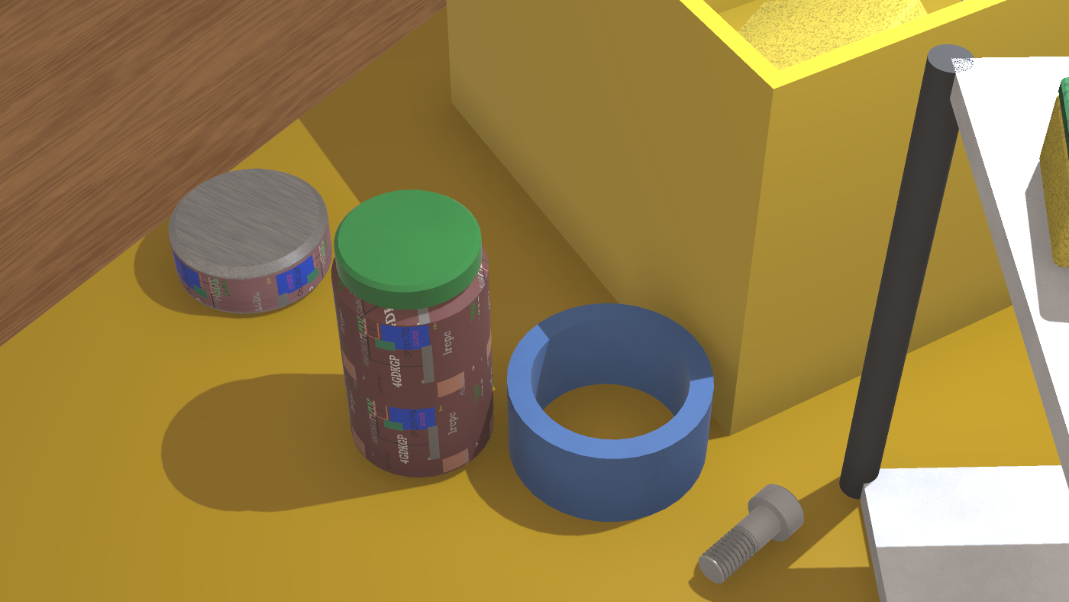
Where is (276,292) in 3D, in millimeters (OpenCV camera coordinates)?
(-136, -4, 879)

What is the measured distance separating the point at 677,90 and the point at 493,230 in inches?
8.44

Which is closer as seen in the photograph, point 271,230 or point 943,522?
point 943,522

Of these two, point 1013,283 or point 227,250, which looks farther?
point 227,250

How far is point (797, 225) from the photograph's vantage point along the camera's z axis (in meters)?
0.743

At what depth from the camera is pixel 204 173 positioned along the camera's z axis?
220.0cm

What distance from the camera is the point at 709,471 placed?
0.815m

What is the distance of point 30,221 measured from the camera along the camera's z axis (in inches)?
84.20

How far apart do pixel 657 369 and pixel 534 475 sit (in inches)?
3.44

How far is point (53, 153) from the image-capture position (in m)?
2.231

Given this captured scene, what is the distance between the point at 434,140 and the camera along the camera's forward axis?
988 millimetres

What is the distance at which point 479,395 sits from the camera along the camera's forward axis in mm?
788

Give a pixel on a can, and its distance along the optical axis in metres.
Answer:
(250, 241), 0.879 metres

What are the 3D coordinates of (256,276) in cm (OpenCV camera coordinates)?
(-14.5, -1.3, 86.7)

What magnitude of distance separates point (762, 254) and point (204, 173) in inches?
61.47

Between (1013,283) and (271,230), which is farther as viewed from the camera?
(271,230)

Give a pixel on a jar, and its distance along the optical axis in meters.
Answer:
(415, 331), 0.732 meters

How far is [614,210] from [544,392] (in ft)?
0.332

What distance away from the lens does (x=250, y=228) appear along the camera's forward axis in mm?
885
